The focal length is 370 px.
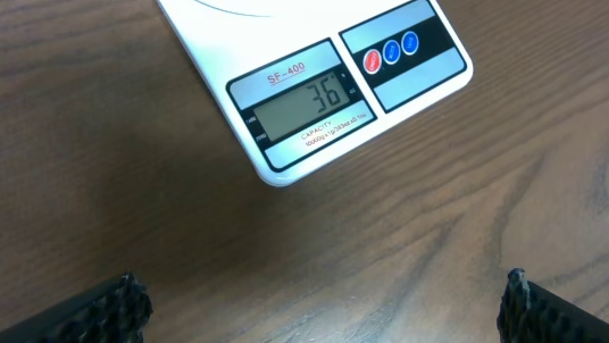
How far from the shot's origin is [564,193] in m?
0.223

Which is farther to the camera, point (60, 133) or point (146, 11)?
point (146, 11)

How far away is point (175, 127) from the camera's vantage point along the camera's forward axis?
0.208 metres

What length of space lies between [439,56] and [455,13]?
5.6 cm

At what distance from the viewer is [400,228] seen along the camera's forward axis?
8.11 inches

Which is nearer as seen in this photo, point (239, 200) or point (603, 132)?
point (239, 200)

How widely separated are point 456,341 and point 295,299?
0.292ft

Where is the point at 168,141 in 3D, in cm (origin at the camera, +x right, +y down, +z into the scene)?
(-7.4, -1.6, 20.6)

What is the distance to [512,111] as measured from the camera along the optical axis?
0.235 m

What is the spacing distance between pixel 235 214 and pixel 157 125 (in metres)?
0.066

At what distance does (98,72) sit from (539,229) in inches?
10.76

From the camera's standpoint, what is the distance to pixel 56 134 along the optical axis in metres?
0.201

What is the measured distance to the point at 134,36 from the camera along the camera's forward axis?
22.1 cm

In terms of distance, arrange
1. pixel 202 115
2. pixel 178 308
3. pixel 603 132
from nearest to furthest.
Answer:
pixel 178 308 → pixel 202 115 → pixel 603 132

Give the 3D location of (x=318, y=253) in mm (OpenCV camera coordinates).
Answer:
(8, 44, 198)

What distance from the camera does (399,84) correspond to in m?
0.215

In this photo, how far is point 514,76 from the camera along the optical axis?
0.798 ft

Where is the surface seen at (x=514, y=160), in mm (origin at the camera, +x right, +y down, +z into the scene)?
(133, -7, 225)

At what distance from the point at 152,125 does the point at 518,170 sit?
0.722 feet

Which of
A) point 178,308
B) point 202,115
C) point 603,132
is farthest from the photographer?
point 603,132

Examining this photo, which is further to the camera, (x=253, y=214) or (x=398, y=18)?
(x=398, y=18)

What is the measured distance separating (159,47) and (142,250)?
0.117 meters

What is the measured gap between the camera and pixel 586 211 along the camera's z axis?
221 millimetres
